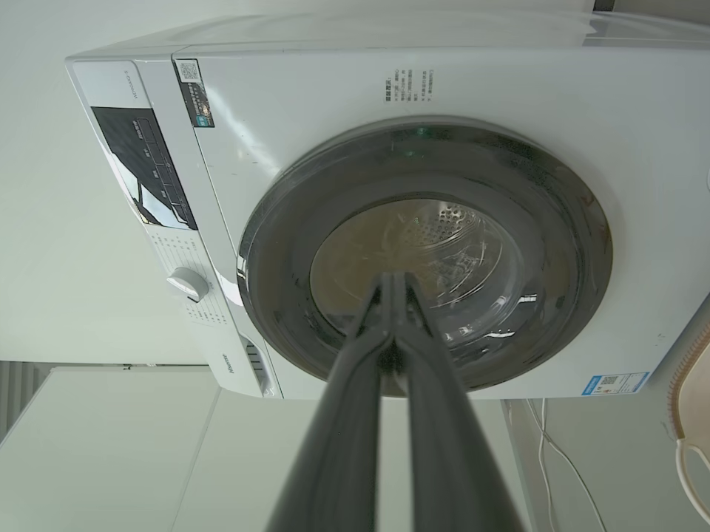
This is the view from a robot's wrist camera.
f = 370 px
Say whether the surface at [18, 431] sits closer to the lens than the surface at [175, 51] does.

no

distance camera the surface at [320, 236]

~45.5 centimeters

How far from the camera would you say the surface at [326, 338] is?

~58.9 centimeters

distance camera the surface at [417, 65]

~34.0 centimeters

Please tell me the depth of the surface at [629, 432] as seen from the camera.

~75.6 centimeters

